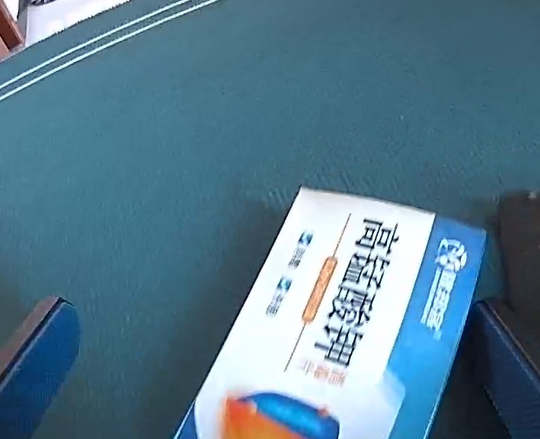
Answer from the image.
closer one (the spot at column 177, row 76, the spot at column 407, row 277) ... the spot at column 407, row 277
line length the spot at column 190, row 300 to the spot at column 177, row 76 ... 10.5 cm
real distance the spot at column 407, row 277 to the spot at column 82, row 419 ... 10.1 cm
the spot at column 82, row 419 depth estimate ... 12.3 cm
the spot at column 211, row 286 depth (from camera) ... 14.0 cm
farther object (the spot at column 263, row 342 | the spot at column 190, row 300) ... the spot at column 190, row 300
